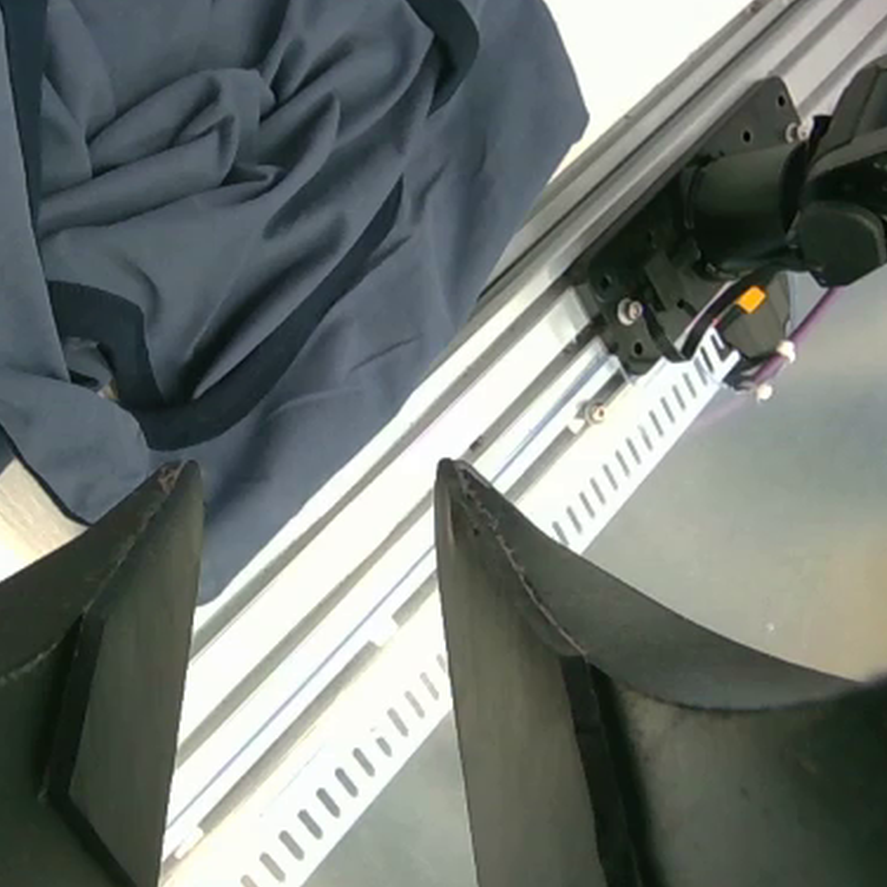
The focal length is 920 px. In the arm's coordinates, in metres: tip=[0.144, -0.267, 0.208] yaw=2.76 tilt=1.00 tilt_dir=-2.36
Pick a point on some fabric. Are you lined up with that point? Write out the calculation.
Fabric: pixel (104, 138)
Going straight down, the gripper lands at: (81, 438)
Offset right in the picture ≈ 0.011 m
Offset up in the picture ≈ 0.090 m
Picture right, in the arm's axes = (cos(yaw), sin(yaw)) = (cos(2.76), sin(2.76)) = (-0.928, 0.372)
Picture up, in the arm's axes = (-sin(yaw), cos(yaw)) = (-0.372, -0.928)
Move = offset right × picture right + offset up × picture up = 0.011 × (-0.928, 0.372) + 0.090 × (-0.372, -0.928) = (-0.044, -0.079) m
Goal = tip + move = (0.144, -0.267) + (-0.044, -0.079) = (0.100, -0.346) m
Distance to move = √((-0.044)² + (-0.079)²) = 0.090 m
Lined up (within 0.02 m)? 0.090 ≥ 0.02, so no
